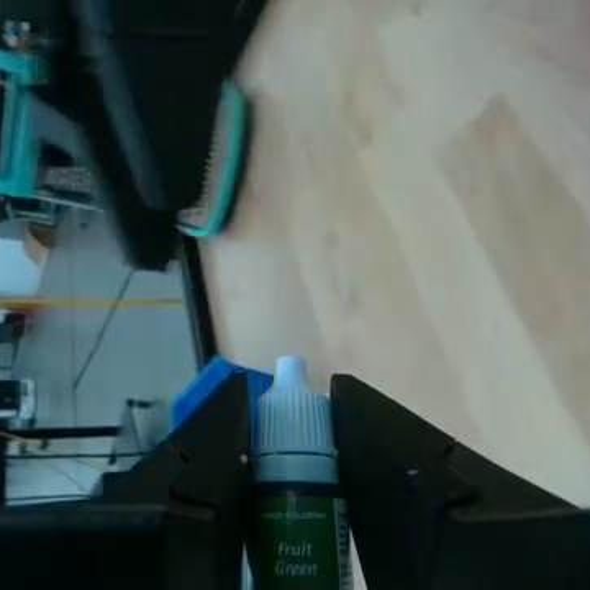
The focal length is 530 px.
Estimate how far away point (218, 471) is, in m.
0.067
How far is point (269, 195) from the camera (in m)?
0.471
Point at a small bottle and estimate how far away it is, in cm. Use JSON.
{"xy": [297, 538], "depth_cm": 8.7}
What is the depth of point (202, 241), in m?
0.597
